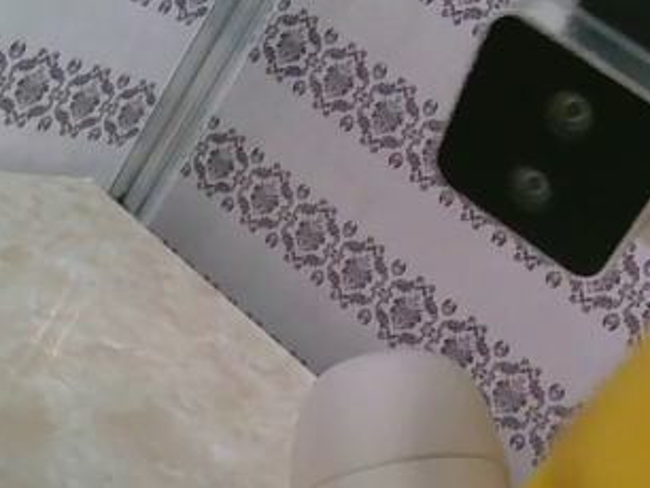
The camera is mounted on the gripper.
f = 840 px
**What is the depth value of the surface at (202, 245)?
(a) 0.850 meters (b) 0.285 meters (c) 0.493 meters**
(a) 0.850 meters

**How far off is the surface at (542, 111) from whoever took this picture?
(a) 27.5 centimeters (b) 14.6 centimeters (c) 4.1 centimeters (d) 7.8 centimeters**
(b) 14.6 centimeters

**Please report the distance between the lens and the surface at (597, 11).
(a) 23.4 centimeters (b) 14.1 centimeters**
(b) 14.1 centimeters

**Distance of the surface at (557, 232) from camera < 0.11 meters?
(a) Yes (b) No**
(b) No

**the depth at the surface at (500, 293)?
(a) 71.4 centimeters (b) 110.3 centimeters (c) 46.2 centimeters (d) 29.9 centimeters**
(a) 71.4 centimeters

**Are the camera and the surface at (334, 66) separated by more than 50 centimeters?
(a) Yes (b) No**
(a) Yes

